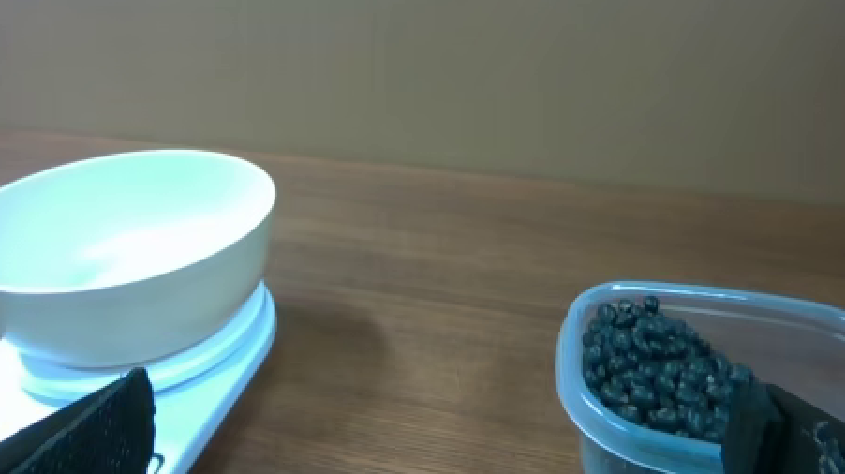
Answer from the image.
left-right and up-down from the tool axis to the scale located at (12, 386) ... Left: 23cm, down: 16cm.
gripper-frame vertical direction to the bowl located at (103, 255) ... Down.
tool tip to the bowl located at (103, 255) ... 37cm.
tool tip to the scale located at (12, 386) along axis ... 17cm.
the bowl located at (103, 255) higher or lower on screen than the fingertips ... Higher.
